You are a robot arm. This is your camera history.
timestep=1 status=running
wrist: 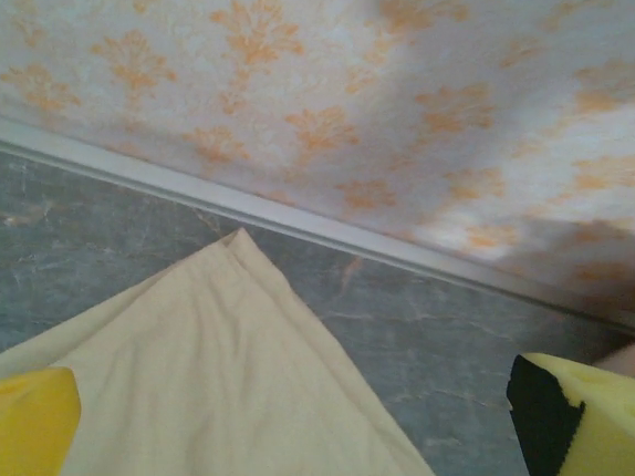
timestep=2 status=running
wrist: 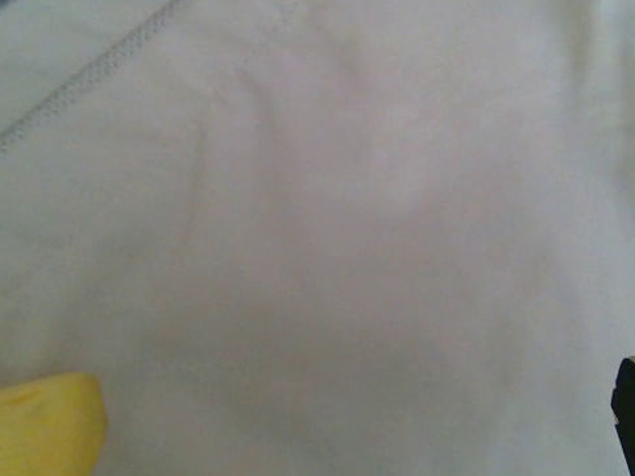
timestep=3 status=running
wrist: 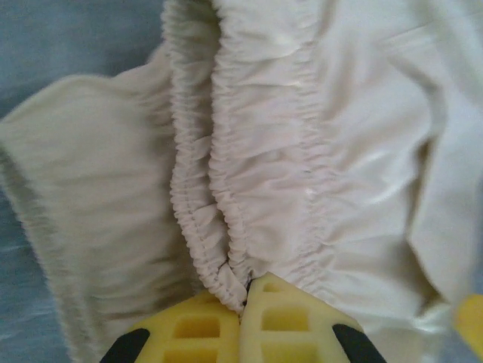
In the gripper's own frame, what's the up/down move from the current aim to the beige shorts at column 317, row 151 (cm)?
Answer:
up: 2.9
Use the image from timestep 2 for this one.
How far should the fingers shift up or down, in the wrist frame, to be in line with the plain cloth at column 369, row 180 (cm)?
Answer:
up: 1.7
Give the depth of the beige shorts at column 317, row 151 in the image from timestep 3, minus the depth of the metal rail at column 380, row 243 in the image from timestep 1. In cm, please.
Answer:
-31.0
